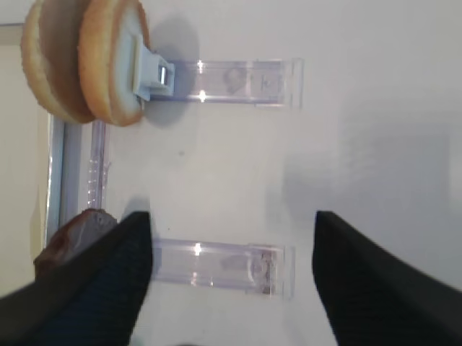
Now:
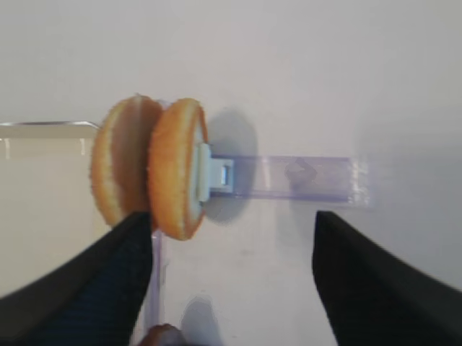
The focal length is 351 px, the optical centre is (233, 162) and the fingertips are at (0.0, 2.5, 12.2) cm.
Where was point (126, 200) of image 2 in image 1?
[56, 77]
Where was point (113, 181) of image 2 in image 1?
[41, 53]
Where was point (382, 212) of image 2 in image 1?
[309, 112]
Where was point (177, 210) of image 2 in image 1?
[103, 84]
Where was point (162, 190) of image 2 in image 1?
[88, 64]
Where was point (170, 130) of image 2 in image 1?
[99, 6]
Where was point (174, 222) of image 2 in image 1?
[100, 96]
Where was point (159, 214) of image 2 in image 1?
[86, 90]
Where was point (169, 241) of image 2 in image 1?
[111, 142]
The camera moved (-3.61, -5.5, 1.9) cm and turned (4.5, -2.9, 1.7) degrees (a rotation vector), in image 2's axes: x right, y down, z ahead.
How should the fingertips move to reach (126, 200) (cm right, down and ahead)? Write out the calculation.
In image 1: (56, 77)
Lens distortion: small
Without the rotation = (56, 77) rotated by (-4.5, 2.9, -1.7) degrees = (78, 112)
Parallax in y = 112 − 200 = -88 px
Pixels from centre = 112 − 162 = -50 px
Depth = (focal length × move down − pixels from centre × move ahead) / parallax = (351 × (-5.5) − (-50) × 1.9) / (-88) = (-1930.5 − (-95)) / (-88) = -1835.5 / (-88) = 20.9 cm
Right of the camera = (x − centre x) × depth / focal length = (126 − 233) × 20.9 / 351 = -6.4 cm
Down from the camera = (y − centre y) × depth / focal length = (200 − 162) × 20.9 / 351 = 2.3 cm
From the fingertips = (right, down, depth) − fingertips = (-6.4, 2.3, 20.9) − (0.0, 2.5, 12.2) = (-6.4, -0.2, 8.7) cm
If I closed now, would that point be between the fingertips? no
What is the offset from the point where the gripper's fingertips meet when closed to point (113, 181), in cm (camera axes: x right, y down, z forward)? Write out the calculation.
In image 1: (41, 53)
Lens distortion: small
Without the rotation = (41, 53) rotated by (-4.5, 2.9, -1.7) degrees = (64, 90)
Parallax in y = 90 − 181 = -91 px
Pixels from centre = 90 − 162 = -72 px
Depth = (focal length × move down − pixels from centre × move ahead) / parallax = (351 × (-5.5) − (-72) × 1.9) / (-91) = (-1930.5 − (-136.8)) / (-91) = -1793.7 / (-91) = 19.7 cm
Right of the camera = (x − centre x) × depth / focal length = (113 − 233) × 19.7 / 351 = -6.7 cm
Down from the camera = (y − centre y) × depth / focal length = (181 − 162) × 19.7 / 351 = 1.1 cm
From the fingertips = (right, down, depth) − fingertips = (-6.7, 1.1, 19.7) − (0.0, 2.5, 12.2) = (-6.7, -1.4, 7.5) cm
If I closed now, would that point be between the fingertips? no
